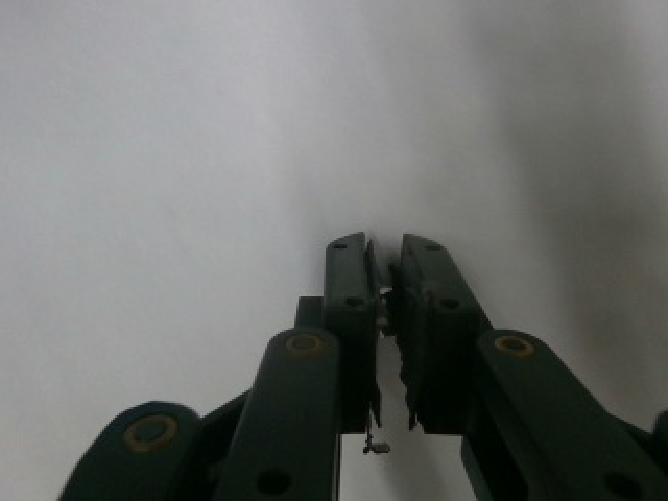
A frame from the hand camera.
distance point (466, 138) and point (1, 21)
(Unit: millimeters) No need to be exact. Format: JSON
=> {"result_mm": 115}
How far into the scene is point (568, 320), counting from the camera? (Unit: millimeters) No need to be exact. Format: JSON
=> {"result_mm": 114}
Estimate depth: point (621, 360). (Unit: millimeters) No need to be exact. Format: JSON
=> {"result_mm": 114}
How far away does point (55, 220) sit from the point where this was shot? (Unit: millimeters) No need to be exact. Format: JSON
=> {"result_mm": 113}
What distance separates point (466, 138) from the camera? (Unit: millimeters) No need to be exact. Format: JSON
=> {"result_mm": 109}
